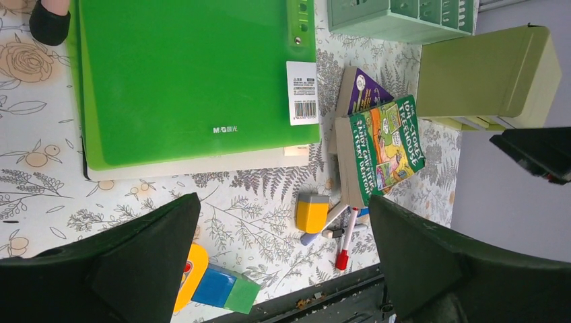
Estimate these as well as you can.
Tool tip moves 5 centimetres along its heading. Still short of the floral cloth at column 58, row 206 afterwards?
no
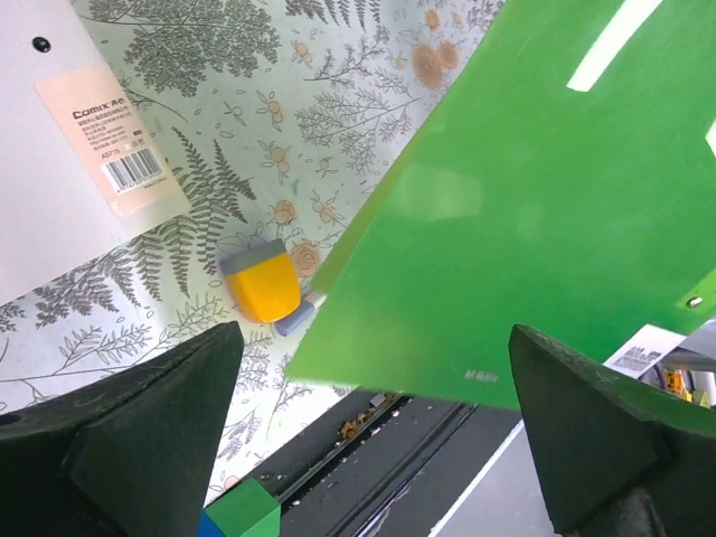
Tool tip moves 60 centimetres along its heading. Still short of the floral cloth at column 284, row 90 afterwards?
no
